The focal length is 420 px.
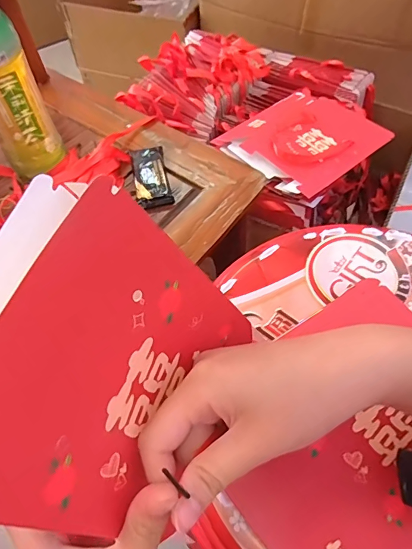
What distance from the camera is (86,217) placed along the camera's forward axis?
163 millimetres

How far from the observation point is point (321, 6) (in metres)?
0.804

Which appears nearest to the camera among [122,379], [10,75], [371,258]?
[122,379]

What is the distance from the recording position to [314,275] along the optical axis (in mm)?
343

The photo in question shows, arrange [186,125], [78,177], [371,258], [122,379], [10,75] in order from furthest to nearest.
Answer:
[186,125] → [78,177] → [10,75] → [371,258] → [122,379]

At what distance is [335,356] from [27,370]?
134mm

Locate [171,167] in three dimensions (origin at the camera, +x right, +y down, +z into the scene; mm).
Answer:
(-42, -129, 500)

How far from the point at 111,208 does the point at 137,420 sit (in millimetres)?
102

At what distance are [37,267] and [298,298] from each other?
22.7 cm

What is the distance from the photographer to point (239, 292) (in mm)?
336

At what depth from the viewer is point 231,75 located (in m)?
0.731

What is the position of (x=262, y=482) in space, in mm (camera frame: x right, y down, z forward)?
(36, 130, 262)

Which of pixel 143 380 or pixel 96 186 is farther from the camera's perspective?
pixel 143 380

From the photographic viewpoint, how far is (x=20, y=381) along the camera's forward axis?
15.2 centimetres

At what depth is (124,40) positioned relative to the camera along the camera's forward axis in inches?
41.28

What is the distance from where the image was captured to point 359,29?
2.645 feet

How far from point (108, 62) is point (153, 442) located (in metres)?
1.138

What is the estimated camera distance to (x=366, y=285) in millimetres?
329

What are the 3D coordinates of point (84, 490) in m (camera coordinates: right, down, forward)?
(-0.051, 0.091, 0.176)

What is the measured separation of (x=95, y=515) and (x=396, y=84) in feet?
3.076

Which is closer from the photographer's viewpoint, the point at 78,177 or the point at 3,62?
the point at 3,62

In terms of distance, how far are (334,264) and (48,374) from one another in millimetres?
256

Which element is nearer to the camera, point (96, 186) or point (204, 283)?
point (96, 186)
